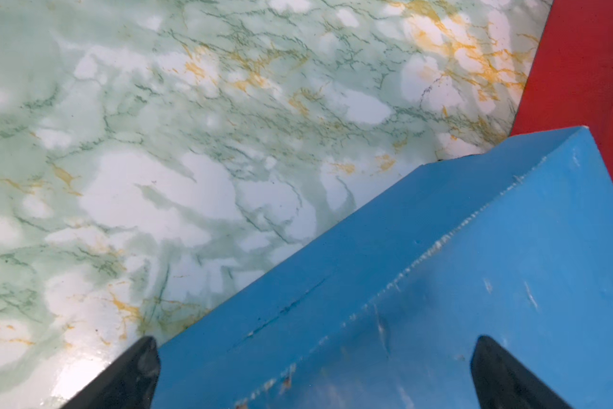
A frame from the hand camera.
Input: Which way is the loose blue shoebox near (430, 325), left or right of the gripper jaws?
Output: right
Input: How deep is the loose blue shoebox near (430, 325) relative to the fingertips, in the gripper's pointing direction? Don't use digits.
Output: two centimetres
